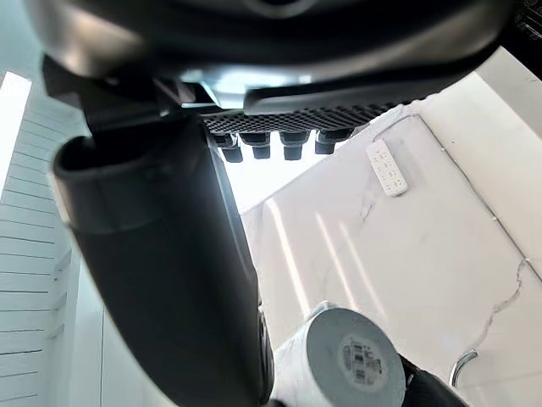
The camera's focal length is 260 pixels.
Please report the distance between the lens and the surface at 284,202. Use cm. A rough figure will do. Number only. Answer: 120
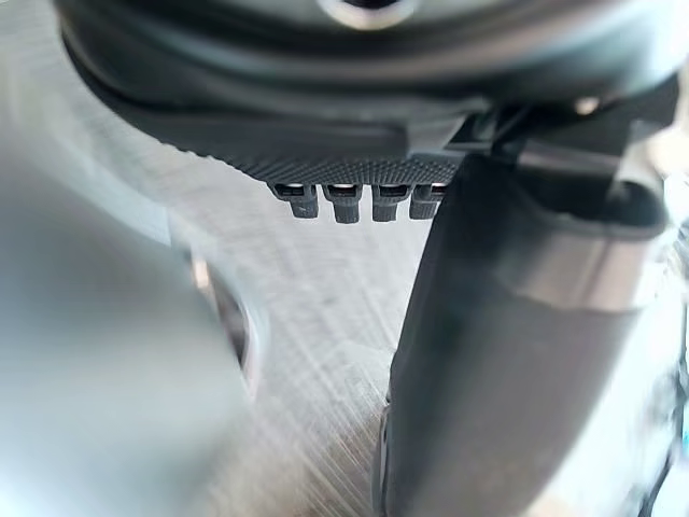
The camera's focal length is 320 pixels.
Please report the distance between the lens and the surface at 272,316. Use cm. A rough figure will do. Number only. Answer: 64
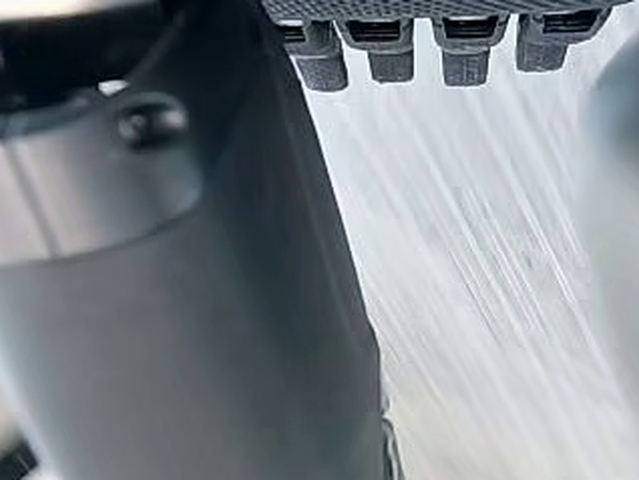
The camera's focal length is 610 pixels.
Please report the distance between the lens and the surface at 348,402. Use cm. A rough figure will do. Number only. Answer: 6
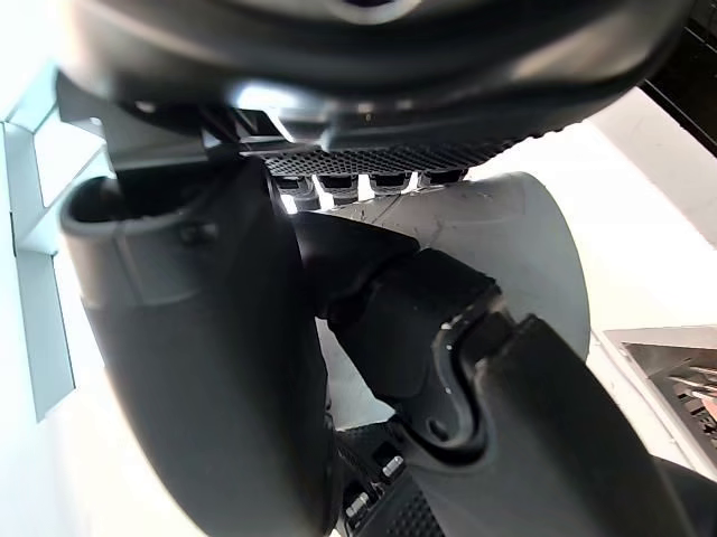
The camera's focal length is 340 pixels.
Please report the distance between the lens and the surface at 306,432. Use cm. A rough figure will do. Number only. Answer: 7
